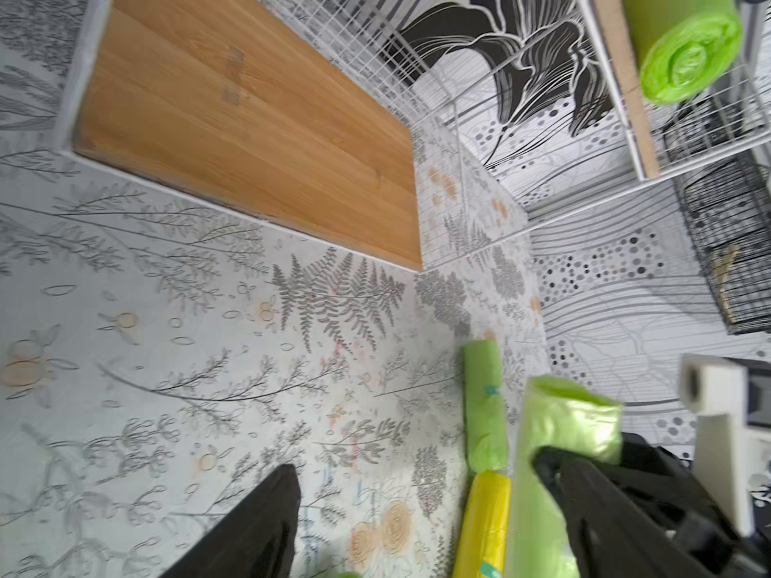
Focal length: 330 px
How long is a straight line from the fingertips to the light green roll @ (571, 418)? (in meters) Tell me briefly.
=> Looks like 0.142 m.
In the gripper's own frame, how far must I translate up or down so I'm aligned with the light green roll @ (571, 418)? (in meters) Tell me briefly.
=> The gripper should go 0.070 m down.
